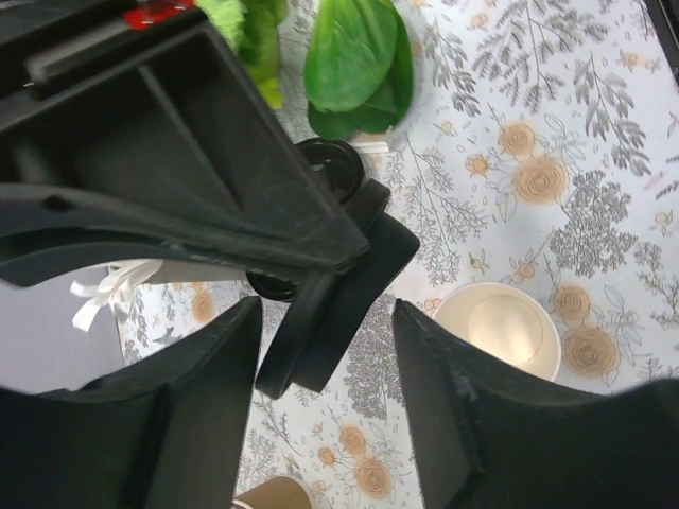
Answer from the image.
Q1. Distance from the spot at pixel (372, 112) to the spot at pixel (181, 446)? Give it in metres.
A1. 0.386 metres

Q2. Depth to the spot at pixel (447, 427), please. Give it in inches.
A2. 3.1 inches

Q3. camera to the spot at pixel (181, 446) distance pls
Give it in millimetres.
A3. 68 millimetres

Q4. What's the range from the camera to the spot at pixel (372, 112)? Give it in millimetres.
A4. 406 millimetres

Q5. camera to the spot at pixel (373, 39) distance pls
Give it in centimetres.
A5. 36.9 centimetres

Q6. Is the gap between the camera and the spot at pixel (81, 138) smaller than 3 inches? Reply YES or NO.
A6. NO

